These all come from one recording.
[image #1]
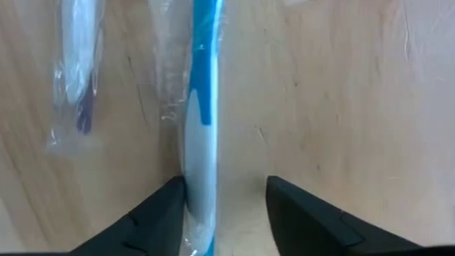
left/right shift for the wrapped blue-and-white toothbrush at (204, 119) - Left: 0.010 m.
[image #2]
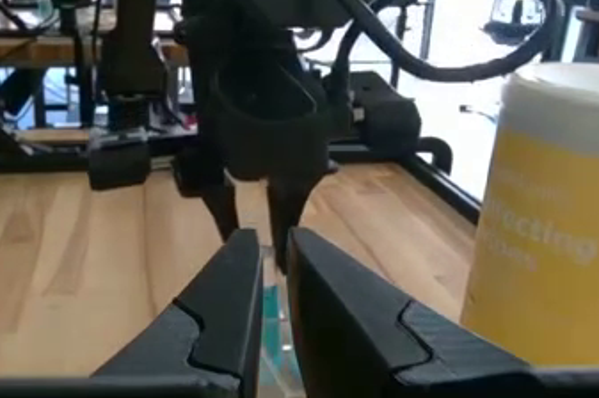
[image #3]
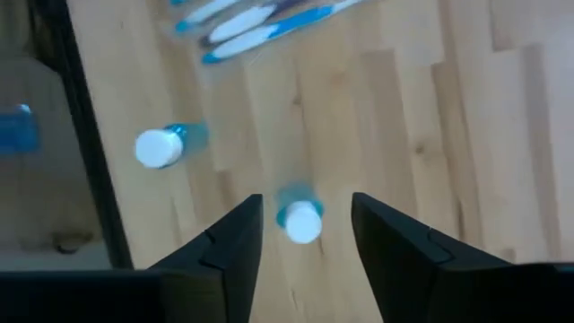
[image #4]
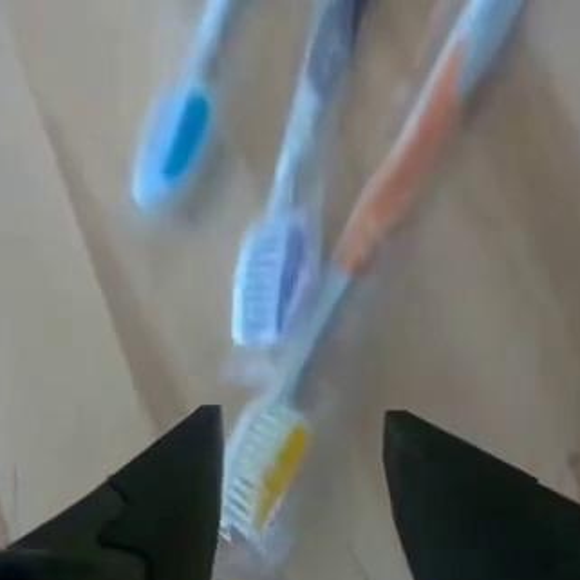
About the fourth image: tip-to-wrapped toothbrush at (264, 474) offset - Left: 0.007 m, then down: 0.034 m, then forward: 0.038 m.
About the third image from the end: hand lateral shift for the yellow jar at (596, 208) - Right: 0.164 m.
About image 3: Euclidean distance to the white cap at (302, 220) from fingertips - 0.076 m.
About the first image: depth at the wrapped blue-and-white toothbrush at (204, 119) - 0.090 m.
